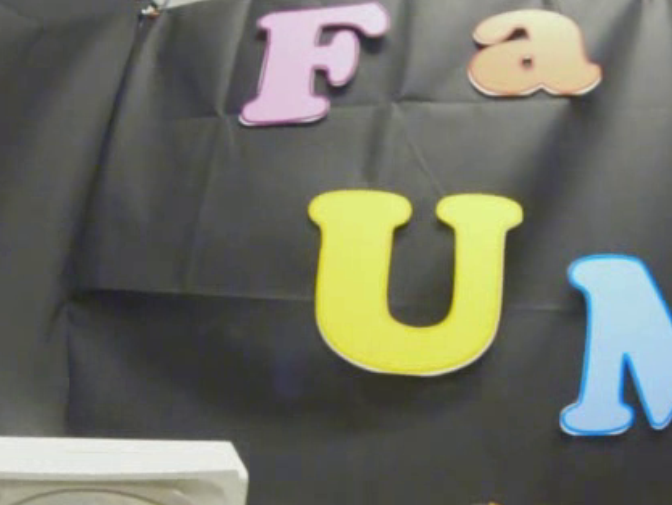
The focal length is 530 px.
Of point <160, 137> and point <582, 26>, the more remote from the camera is point <160, 137>.
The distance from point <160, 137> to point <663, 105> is 102 centimetres.
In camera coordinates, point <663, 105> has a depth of 78 centimetres.
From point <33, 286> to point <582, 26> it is 124 centimetres.
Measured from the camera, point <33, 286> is 87 centimetres away.
